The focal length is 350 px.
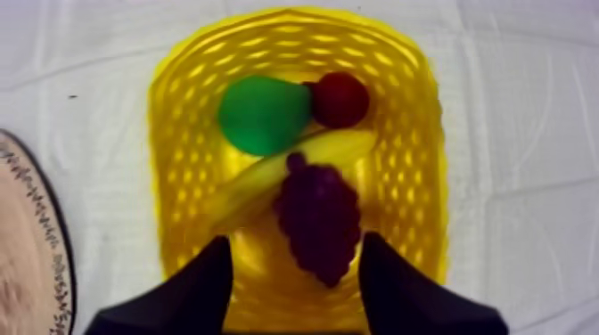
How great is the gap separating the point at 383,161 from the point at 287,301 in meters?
0.139

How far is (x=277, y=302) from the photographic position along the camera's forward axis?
0.849ft

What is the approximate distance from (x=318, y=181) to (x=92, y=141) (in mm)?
227

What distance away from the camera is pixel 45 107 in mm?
289

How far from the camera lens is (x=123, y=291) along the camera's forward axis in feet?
0.964

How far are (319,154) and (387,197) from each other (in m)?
0.071

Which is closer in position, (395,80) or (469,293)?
(395,80)

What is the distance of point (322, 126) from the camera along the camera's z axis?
0.279m

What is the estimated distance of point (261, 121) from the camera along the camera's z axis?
24.8 cm

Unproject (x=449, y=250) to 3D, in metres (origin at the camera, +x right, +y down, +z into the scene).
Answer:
(0.135, 0.079, 0.308)

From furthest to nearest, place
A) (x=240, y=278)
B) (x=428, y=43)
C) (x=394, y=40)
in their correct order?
(x=428, y=43), (x=240, y=278), (x=394, y=40)

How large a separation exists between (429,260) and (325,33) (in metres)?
0.170

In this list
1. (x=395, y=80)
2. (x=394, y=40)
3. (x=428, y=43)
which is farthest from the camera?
(x=428, y=43)

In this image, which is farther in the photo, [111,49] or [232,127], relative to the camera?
[111,49]

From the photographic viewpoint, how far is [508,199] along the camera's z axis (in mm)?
311

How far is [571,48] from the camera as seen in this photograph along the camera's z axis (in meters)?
0.316

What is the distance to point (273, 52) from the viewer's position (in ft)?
0.819

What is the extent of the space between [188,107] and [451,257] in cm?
26.9

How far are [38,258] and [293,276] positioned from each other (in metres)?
0.282

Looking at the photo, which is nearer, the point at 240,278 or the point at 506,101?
the point at 240,278

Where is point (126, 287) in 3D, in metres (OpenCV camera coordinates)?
(-0.181, 0.117, 0.294)

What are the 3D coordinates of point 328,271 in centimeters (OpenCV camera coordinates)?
(1.5, 8.2, 26.8)

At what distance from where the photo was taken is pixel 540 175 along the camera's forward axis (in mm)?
313
